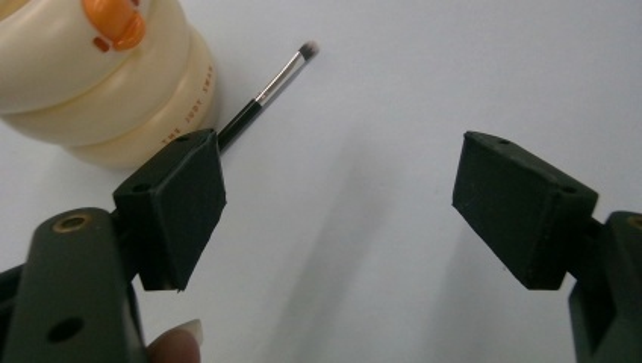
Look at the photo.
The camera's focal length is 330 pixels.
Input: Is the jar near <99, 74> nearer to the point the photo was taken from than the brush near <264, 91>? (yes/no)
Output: yes
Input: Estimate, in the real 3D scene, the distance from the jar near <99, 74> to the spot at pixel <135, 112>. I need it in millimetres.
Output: 28 mm
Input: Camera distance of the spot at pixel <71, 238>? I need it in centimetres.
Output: 6.6 cm
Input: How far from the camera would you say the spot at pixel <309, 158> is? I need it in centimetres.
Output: 18.6 cm
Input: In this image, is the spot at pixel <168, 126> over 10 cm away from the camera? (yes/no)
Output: yes
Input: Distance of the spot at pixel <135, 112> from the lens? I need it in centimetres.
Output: 15.6 cm
